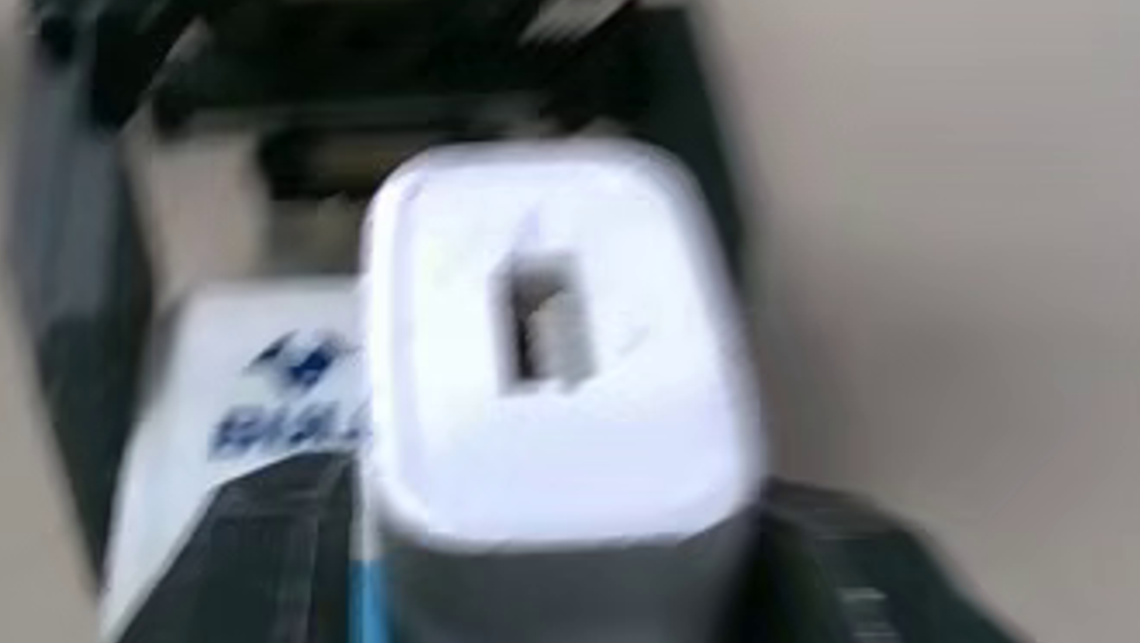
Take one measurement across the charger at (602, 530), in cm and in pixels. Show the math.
Real size: about 2.3 cm
Endpoints: (374, 530), (747, 530)
Size in the image = 747 - 374 = 373 px
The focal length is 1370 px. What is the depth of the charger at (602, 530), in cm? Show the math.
Depth = focal length * real size / size in the image = 1370 * 2.3 / 373 = 8.4 cm
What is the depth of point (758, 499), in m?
0.09
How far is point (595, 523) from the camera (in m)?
0.08
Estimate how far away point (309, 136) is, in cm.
19.3
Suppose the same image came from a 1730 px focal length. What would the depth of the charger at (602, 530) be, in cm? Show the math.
Depth = focal length * real size / size in the image = 1730 * 2.3 / 373 = 10.7 cm
